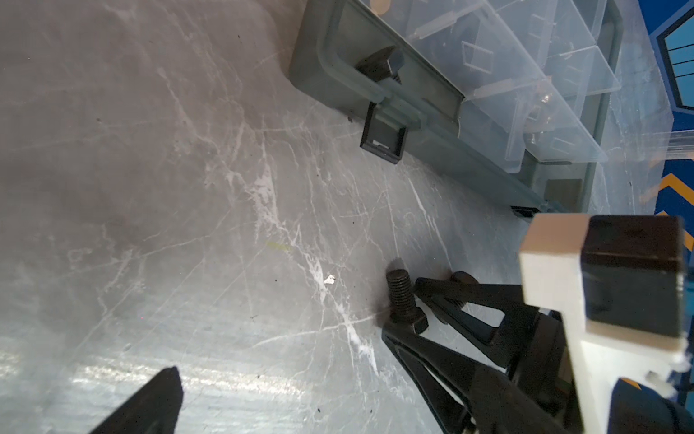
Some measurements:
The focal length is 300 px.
Q1. How far from the point at (544, 175) is the point at (489, 221) (inches)?
A1. ~3.5 inches

Q2. Tell me: the point at (489, 221) or the point at (35, 160), which is nearer the camera?
A2. I'd say the point at (35, 160).

Q3. Depth of the point at (480, 221) from the viewer (inches)?
A3. It's about 11.3 inches away.

